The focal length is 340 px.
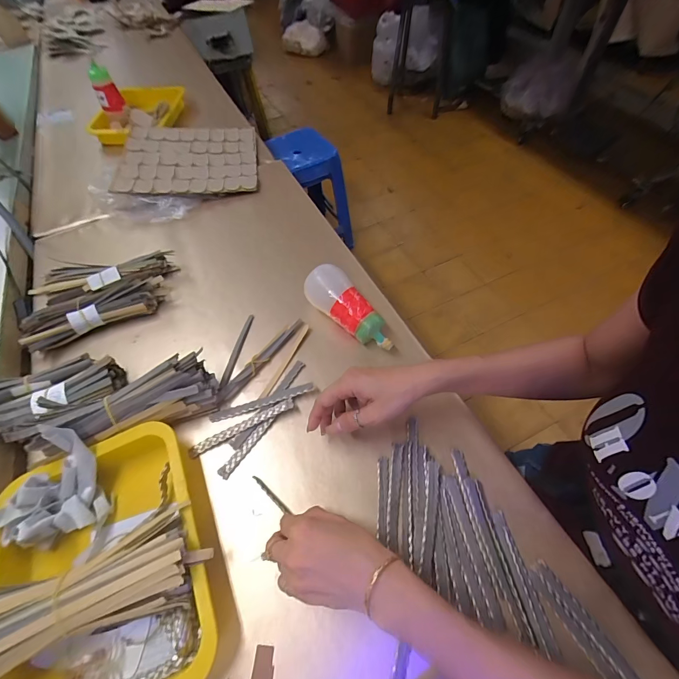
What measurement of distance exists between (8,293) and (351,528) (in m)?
0.649

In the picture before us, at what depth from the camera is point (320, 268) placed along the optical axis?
1.625 feet

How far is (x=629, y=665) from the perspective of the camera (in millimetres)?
301

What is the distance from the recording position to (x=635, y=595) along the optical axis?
318 millimetres

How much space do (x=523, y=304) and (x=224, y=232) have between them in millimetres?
1183

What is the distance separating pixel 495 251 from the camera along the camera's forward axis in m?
1.535

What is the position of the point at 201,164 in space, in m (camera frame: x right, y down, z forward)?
(-0.296, -0.376, 0.739)

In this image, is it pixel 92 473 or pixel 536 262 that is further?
pixel 536 262

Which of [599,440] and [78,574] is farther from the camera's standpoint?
[78,574]

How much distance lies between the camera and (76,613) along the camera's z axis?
0.291m

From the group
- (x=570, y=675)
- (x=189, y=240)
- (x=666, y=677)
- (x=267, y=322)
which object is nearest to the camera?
(x=570, y=675)

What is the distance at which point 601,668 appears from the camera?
0.300 m

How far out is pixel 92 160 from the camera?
82.6cm

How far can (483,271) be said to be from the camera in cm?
146.8

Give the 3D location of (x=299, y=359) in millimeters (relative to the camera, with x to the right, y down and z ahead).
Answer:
(-56, 29, 487)

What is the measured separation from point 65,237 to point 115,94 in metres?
0.432

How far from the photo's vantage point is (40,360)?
0.517 metres

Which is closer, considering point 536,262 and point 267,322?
point 267,322

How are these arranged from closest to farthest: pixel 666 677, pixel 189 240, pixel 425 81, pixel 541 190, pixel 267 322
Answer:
pixel 666 677 < pixel 267 322 < pixel 189 240 < pixel 541 190 < pixel 425 81

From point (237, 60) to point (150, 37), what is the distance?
0.430 metres

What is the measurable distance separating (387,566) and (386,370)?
0.180 meters

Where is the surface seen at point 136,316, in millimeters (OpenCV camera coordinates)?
(-320, -36, 543)

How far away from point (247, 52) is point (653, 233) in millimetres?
1982
